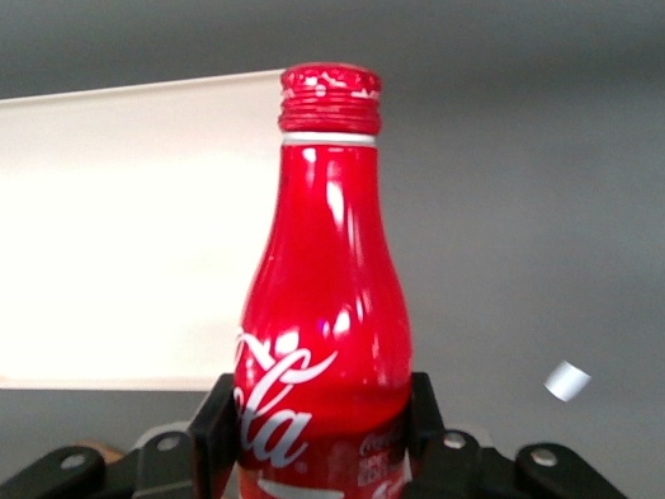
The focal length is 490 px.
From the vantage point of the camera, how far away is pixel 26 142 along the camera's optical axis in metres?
0.44

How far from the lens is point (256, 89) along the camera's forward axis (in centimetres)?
39.3

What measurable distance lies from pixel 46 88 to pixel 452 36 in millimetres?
347

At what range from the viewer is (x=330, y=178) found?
11.7 centimetres

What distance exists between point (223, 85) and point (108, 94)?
10.4cm

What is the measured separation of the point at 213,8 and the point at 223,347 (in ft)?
0.94

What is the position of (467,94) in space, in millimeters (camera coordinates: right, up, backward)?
(104, 119, -366)

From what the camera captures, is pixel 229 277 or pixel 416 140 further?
pixel 229 277

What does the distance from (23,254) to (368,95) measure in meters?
0.46

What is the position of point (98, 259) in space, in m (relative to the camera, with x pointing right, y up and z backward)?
(-0.212, -0.009, -0.449)

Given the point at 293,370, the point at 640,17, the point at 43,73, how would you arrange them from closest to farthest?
the point at 293,370 < the point at 640,17 < the point at 43,73

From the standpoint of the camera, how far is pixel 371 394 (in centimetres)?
11.8

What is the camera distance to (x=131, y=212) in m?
0.43

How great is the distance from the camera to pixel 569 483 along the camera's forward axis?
0.09m

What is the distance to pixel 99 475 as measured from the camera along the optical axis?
107 millimetres

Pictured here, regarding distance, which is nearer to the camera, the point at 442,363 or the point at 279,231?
the point at 279,231

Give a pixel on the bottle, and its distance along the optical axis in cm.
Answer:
[324, 330], 11.6 cm

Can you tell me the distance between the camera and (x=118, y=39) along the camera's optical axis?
0.41m
